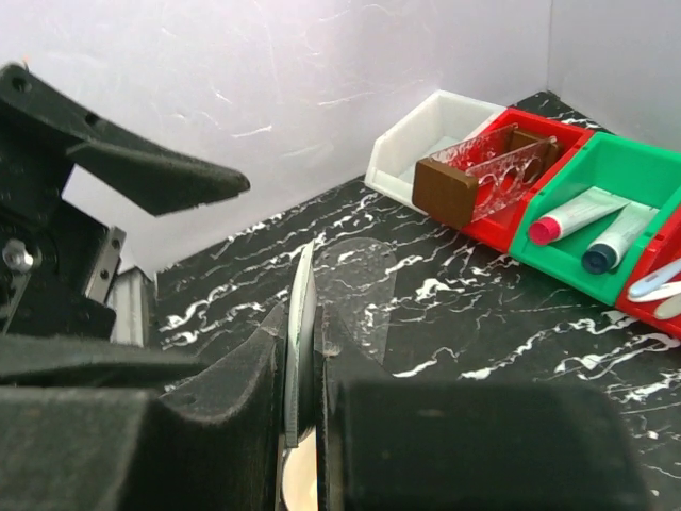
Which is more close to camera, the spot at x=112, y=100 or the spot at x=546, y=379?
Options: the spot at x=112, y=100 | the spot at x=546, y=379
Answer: the spot at x=546, y=379
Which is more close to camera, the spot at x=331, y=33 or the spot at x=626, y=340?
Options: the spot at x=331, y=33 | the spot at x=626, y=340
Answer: the spot at x=626, y=340
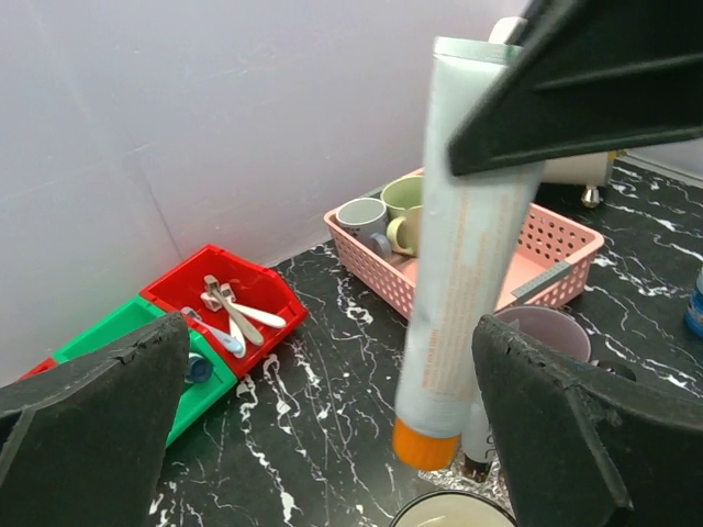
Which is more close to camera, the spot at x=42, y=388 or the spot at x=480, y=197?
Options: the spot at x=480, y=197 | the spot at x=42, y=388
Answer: the spot at x=42, y=388
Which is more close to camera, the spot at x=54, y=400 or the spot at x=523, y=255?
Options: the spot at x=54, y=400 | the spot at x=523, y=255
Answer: the spot at x=54, y=400
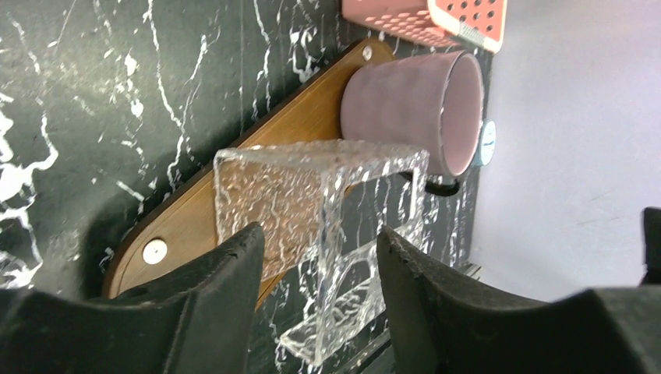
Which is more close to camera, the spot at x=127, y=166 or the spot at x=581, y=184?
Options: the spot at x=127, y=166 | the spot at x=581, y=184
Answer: the spot at x=127, y=166
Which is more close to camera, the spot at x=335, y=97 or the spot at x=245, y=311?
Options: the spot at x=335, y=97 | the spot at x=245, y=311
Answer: the spot at x=245, y=311
